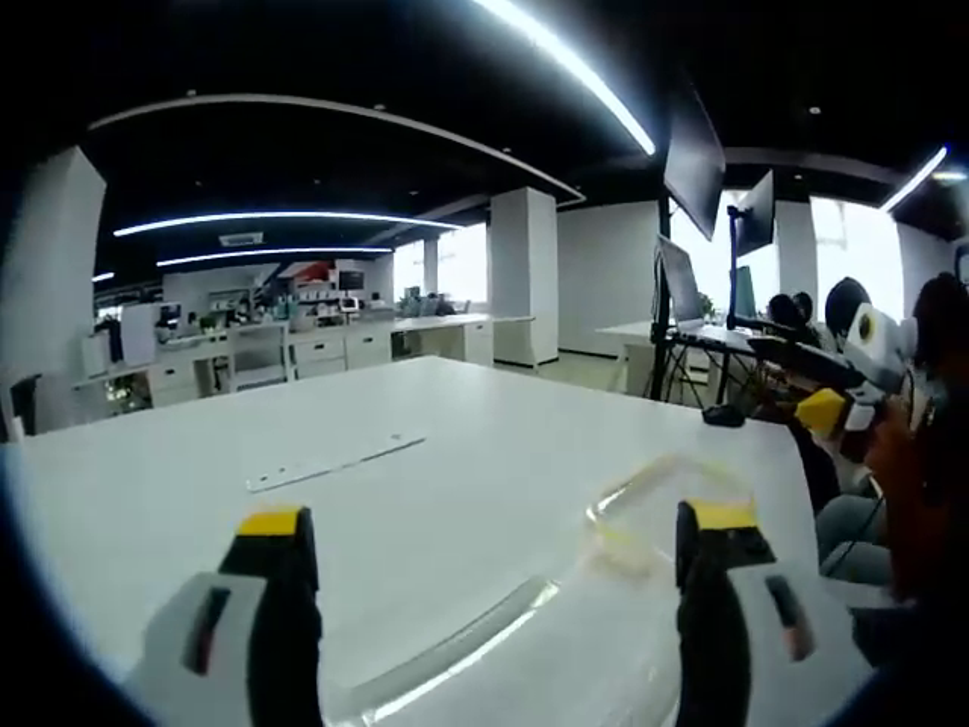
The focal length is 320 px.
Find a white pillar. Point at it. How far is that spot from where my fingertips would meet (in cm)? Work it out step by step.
Where the fingertips would meet: at (484, 484), depth ≈ 12.4 cm
White pillar: at (523, 250), depth ≈ 416.0 cm
Ahead = object depth - fingertip depth = 416.0 - 12.4 = 403.6 cm
Right of the fingertips ≈ 43.8 cm
Down from the fingertips ≈ -155.8 cm
Straight-line distance = sqrt(ahead^2 + right^2 + down^2) = sqrt(403.6^2 + 43.8^2 + (-155.8)^2) = 434.8 cm
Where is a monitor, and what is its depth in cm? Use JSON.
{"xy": [694, 170], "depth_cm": 57.6}
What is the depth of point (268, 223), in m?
4.02
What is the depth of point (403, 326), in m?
2.88
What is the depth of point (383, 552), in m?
0.25
